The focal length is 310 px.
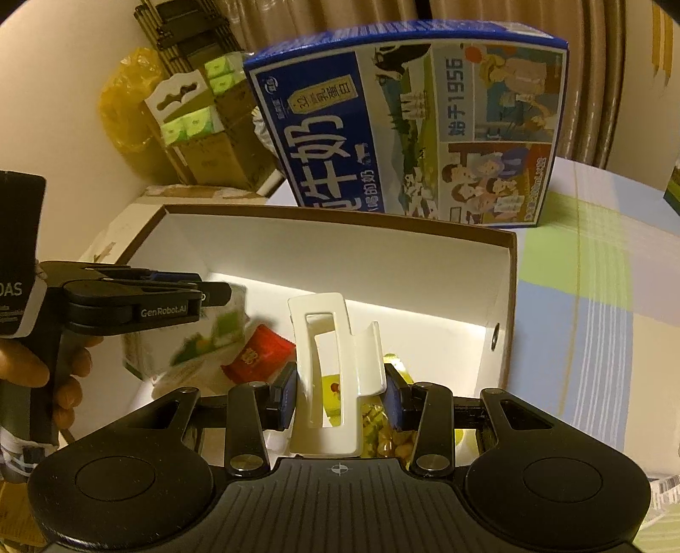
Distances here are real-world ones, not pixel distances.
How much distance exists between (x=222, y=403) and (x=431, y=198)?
11.35 inches

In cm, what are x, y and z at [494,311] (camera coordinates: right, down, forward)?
(12.3, 1.4, 23.1)

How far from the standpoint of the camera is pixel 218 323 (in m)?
0.26

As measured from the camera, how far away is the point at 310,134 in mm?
259

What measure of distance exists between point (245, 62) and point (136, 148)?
1.28m

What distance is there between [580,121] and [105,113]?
6.458 ft

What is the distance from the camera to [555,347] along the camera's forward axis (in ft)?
0.78

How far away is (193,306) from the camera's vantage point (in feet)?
0.57

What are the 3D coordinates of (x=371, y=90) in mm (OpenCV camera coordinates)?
(26, -165, 220)

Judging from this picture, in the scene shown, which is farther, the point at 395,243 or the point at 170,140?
the point at 170,140

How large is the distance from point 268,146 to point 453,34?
916 mm

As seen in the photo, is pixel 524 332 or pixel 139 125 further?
pixel 139 125

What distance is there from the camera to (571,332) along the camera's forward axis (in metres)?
0.24

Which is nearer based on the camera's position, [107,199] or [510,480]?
[510,480]

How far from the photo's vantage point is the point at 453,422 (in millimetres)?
72

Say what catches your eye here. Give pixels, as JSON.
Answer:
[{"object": "white clip", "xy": [330, 374]}]

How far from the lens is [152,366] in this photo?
197 mm

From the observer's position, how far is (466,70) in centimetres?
19.3
